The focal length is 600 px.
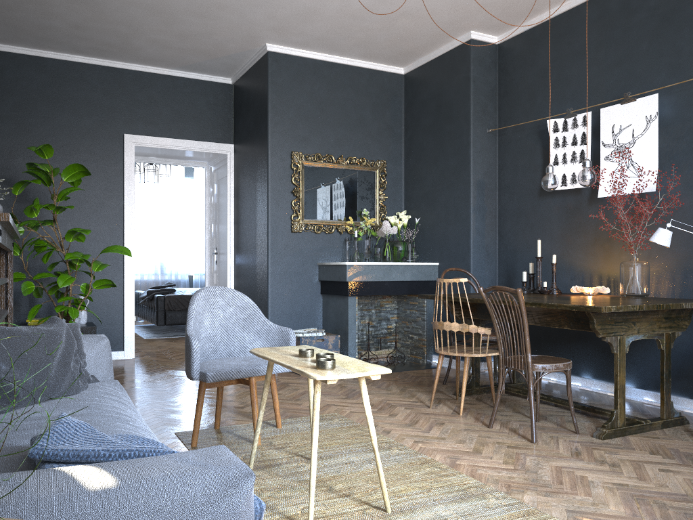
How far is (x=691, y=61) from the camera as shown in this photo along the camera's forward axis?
12.6 feet

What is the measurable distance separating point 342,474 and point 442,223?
3.46m

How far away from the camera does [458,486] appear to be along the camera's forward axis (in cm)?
250

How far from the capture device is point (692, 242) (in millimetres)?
3824

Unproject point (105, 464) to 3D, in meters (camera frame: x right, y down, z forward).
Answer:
(-0.38, 0.31, 0.95)

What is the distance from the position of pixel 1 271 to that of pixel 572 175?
431cm

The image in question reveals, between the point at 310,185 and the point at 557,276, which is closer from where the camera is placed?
the point at 557,276

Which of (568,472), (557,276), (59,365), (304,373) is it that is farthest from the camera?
(557,276)

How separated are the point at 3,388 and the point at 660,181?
395cm

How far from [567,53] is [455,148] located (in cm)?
123

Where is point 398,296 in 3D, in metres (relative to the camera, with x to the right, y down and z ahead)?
(0.53, 0.27, 6.19)

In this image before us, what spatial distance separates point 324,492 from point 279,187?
3.67 meters

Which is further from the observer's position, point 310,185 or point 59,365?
point 310,185

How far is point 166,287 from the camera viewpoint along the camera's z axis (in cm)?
856

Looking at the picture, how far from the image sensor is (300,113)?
5753mm

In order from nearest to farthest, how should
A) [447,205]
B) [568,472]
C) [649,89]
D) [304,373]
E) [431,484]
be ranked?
[304,373] → [431,484] → [568,472] → [649,89] → [447,205]

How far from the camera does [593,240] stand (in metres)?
4.51

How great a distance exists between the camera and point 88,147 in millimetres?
5948

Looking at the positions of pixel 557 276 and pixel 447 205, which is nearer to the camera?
pixel 557 276

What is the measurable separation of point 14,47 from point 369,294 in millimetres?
4056

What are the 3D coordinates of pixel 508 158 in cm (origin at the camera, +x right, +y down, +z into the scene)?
(144, -98, 532)

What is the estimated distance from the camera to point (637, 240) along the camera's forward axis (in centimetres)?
384

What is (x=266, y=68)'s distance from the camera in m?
5.65
